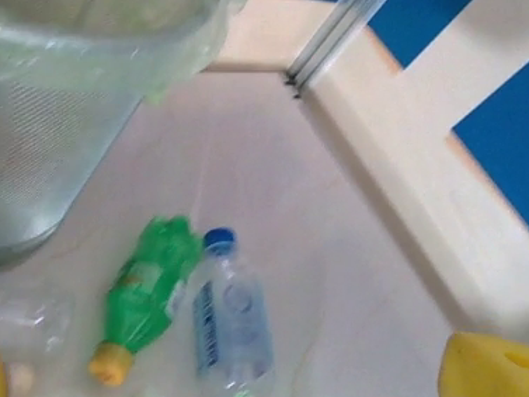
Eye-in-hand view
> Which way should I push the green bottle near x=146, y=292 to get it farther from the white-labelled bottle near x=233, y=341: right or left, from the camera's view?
left
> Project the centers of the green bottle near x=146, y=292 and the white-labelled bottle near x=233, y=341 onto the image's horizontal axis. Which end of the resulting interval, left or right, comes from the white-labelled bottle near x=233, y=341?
right
